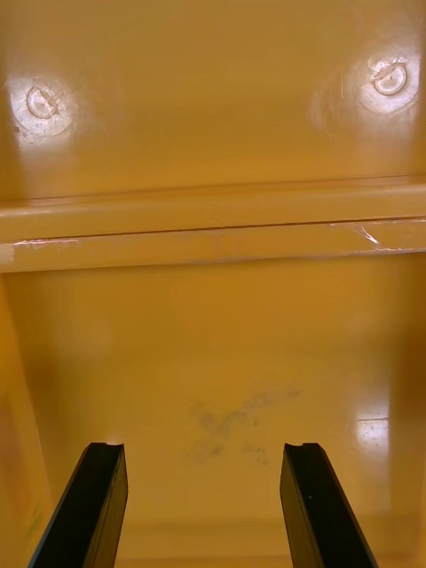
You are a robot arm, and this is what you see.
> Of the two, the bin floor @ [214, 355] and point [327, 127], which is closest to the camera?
point [327, 127]
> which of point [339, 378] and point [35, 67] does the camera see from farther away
point [339, 378]
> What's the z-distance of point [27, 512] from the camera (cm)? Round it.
25
